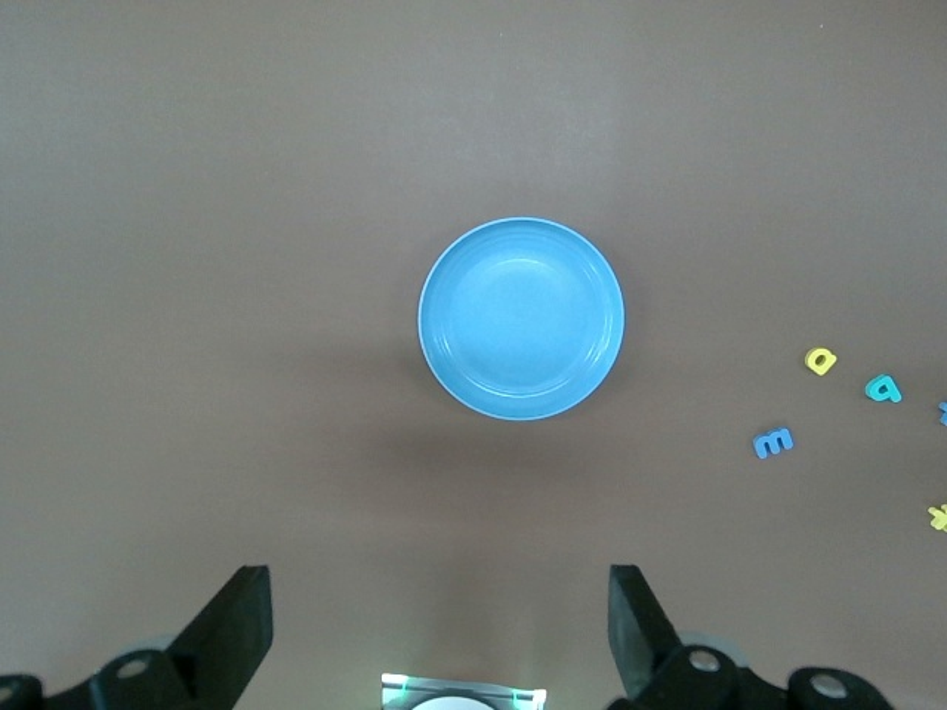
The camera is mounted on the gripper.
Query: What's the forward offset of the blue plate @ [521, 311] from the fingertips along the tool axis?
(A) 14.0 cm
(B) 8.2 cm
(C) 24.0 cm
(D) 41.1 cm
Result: (D)
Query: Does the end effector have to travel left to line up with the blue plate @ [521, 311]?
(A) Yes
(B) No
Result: (B)
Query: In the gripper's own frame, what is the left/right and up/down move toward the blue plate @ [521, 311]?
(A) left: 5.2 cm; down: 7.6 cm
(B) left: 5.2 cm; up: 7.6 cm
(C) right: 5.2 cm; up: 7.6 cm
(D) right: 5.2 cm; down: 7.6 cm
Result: (C)
